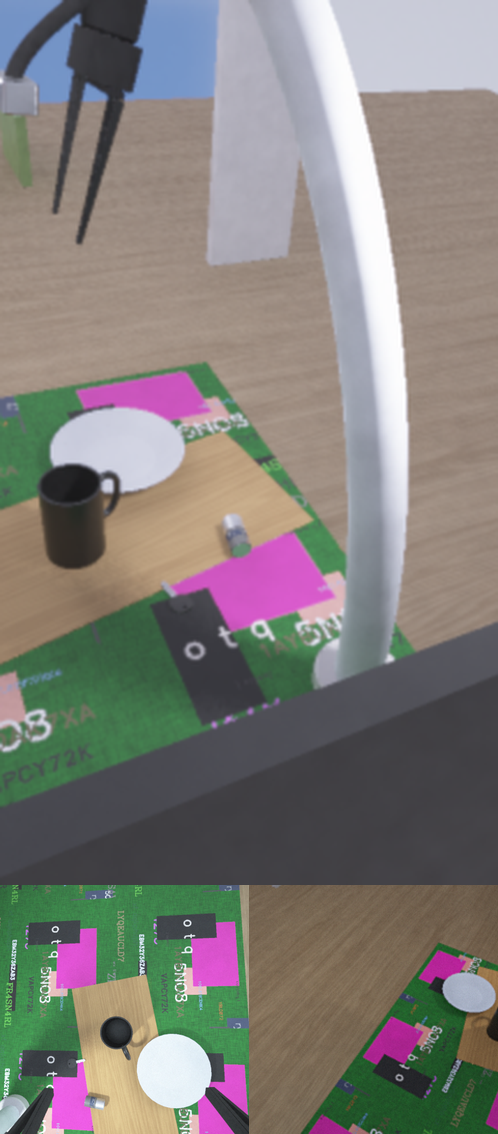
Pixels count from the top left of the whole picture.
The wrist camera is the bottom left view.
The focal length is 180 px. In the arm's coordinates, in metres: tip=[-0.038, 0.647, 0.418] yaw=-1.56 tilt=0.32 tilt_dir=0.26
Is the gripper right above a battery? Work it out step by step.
Battery: at (94, 1102)
Going straight down, the gripper lands at: (125, 1039)
Error right in the picture ≈ -0.081 m
Error up in the picture ≈ -0.157 m
Picture right, in the arm's axes = (cos(yaw), sin(yaw)) = (cos(-1.56), sin(-1.56)) = (0.011, -1.000)
Picture up, in the arm's axes = (-sin(yaw), cos(yaw)) = (1.000, 0.011)
Move = error right × picture right + error up × picture up = -0.081 × (0.011, -1.000) + (-0.157) × (1.000, 0.011) = (-0.158, 0.079) m
Target = tip + move = (-0.038, 0.647) + (-0.158, 0.079) = (-0.196, 0.726) m
Distance to move = √((-0.158)² + 0.079²) = 0.177 m
Lined up (within 0.02 m)? 0.177 ≥ 0.02, so no
